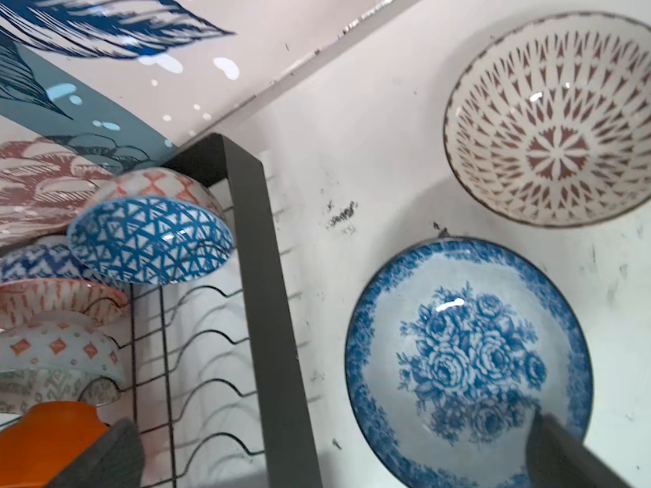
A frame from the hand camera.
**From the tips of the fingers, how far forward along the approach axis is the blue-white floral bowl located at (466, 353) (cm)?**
11.5 cm in the pointing direction.

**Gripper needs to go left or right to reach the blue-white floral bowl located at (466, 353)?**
Right for the blue-white floral bowl located at (466, 353).

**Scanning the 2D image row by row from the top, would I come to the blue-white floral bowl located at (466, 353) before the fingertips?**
Yes.

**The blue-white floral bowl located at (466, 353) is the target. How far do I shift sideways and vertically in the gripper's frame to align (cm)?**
It's 8.3 cm to the right and 9.2 cm down.

